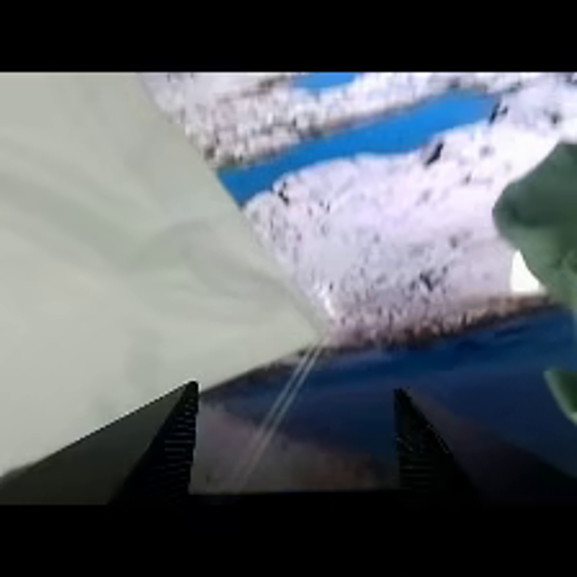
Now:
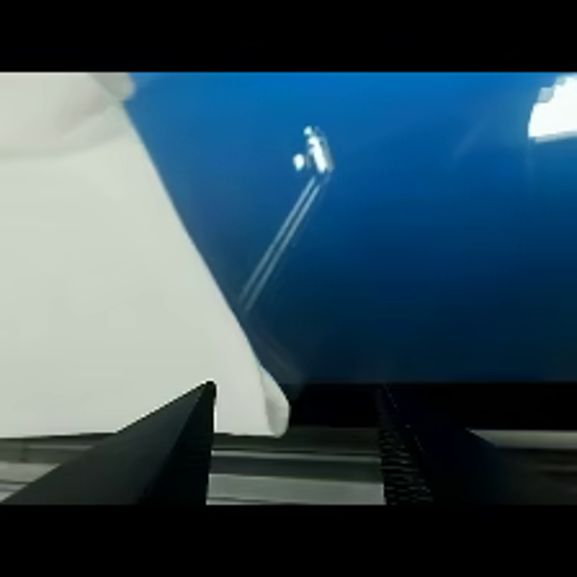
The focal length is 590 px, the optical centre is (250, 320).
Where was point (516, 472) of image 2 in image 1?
on the gripper
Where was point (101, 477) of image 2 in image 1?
on the gripper
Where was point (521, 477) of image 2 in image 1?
on the gripper
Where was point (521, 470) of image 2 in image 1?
on the gripper
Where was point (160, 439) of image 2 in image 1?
on the gripper
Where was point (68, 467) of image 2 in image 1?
on the gripper
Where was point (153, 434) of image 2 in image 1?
on the gripper
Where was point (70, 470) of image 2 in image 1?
on the gripper
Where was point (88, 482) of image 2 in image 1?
on the gripper
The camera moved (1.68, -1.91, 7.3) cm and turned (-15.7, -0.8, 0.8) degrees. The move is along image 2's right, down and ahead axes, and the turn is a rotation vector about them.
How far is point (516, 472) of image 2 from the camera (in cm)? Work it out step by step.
In image 1: it moves with the camera, so can't triangulate
Depth: about 11.7 cm
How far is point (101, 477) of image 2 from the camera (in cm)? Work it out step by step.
In image 1: it moves with the camera, so can't triangulate
Depth: about 11.4 cm
